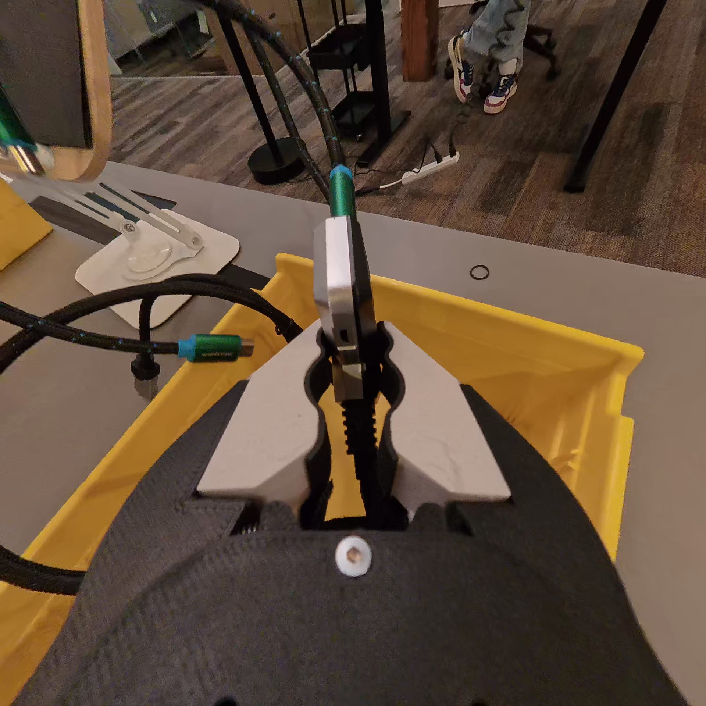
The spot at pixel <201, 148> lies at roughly 223.5 cm from the camera.
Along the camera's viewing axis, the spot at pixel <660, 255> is 104.9 cm out.
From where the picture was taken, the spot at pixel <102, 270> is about 42.4 cm away.
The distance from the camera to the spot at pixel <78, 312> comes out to 12.0 cm.
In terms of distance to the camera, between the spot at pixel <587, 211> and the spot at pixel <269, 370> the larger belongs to the spot at pixel <587, 211>.
